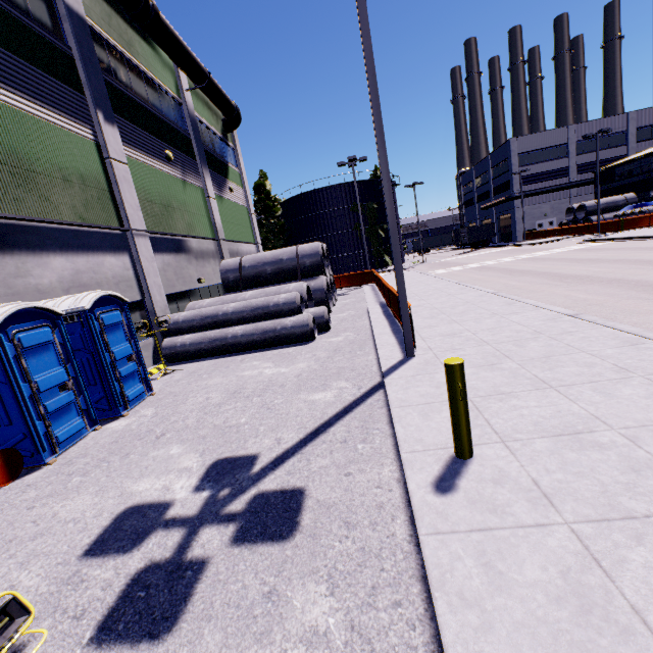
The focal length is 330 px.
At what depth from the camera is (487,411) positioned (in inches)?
187

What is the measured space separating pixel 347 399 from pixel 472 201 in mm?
72993

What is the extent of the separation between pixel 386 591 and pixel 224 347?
10199mm

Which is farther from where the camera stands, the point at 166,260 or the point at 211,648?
the point at 166,260

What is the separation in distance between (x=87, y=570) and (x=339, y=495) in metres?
2.77

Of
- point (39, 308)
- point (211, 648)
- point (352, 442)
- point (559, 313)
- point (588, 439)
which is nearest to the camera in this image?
point (211, 648)

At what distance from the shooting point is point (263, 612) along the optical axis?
2.69 meters

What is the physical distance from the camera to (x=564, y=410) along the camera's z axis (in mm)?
4418

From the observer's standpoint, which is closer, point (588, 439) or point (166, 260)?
point (588, 439)

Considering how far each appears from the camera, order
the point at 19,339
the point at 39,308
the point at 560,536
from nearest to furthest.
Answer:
the point at 560,536 < the point at 19,339 < the point at 39,308

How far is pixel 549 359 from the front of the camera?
20.0 feet

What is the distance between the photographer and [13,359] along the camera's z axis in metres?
5.80

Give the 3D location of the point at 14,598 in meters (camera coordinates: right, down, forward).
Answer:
(-2.64, 2.31, 2.77)

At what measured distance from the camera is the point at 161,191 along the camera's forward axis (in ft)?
48.6

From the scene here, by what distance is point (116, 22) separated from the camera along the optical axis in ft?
44.5

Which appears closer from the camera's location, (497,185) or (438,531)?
(438,531)

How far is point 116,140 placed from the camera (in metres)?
12.0

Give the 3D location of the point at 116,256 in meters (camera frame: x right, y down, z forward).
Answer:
(-7.30, -2.43, 11.38)

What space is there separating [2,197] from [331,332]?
32.4 feet

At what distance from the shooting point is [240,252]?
77.4 feet

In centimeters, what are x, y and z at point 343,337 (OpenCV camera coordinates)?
(59, 37, 1140)

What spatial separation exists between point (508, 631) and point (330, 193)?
46.2 m

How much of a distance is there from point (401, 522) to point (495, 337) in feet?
19.6
